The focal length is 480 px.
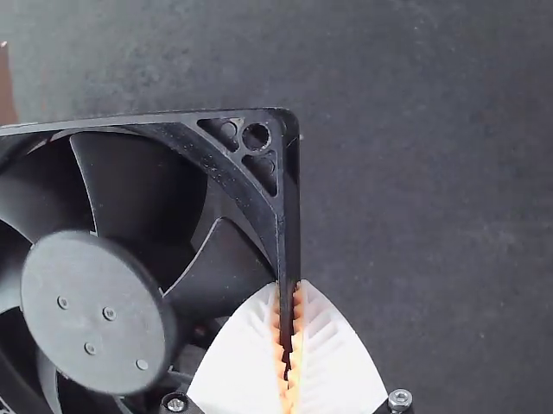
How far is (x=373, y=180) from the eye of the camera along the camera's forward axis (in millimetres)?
300

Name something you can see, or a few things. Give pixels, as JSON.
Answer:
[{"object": "cooling fan", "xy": [94, 319]}]

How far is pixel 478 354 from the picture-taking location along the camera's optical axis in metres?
0.270

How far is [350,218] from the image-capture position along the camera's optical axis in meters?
0.303

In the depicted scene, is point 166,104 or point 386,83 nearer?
point 386,83

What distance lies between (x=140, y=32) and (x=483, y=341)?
14.20 inches

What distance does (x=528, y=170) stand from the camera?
0.269 m

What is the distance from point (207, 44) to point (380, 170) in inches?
6.53

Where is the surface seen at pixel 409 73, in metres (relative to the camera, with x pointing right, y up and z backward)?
(0.085, 0.097, -0.298)

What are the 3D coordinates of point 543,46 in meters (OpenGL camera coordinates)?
(0.186, 0.123, -0.269)

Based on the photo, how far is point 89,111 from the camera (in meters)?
0.374

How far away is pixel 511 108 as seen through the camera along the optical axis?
10.82 inches

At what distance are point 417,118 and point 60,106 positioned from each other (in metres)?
0.311

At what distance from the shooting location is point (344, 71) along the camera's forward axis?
311mm

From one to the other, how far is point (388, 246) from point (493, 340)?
0.095 meters

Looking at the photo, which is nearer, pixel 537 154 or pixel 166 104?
pixel 537 154

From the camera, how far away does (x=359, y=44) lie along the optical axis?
0.309 meters
